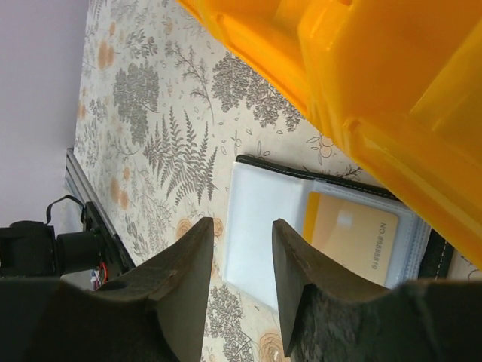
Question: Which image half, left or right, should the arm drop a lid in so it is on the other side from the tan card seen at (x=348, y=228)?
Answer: left

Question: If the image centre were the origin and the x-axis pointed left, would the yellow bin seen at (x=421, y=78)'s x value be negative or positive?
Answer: negative

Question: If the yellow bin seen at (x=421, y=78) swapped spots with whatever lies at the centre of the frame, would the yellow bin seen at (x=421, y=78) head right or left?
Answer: left

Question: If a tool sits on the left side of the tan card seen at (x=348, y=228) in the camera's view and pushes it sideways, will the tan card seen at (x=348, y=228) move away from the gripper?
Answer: yes

